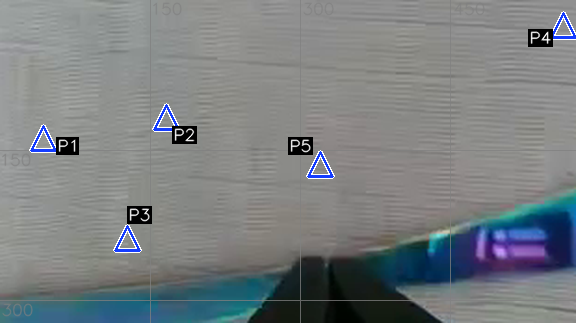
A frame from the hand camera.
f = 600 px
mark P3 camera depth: 16.1 cm
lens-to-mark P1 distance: 16.3 cm
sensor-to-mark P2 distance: 16.0 cm
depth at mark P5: 15.6 cm
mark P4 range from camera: 14.9 cm
